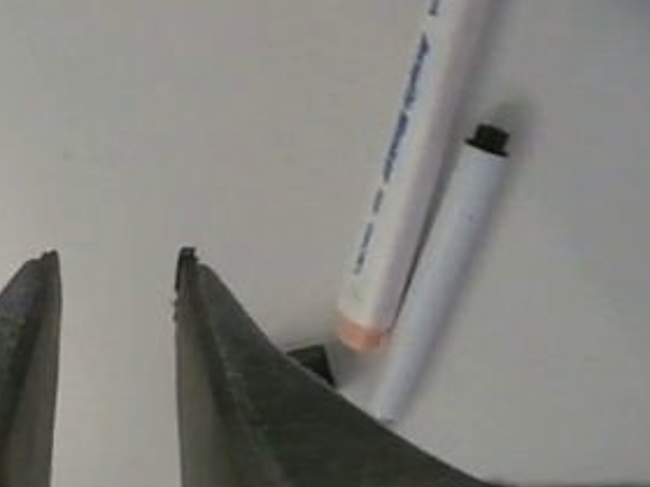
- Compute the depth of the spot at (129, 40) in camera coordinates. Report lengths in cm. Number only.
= 23
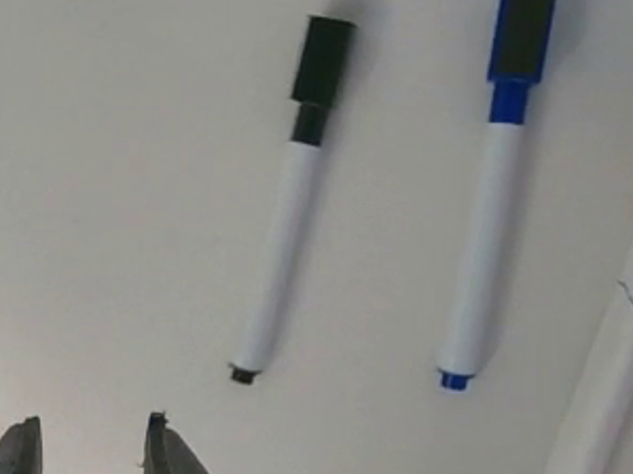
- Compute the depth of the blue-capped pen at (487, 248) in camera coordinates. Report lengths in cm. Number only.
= 26
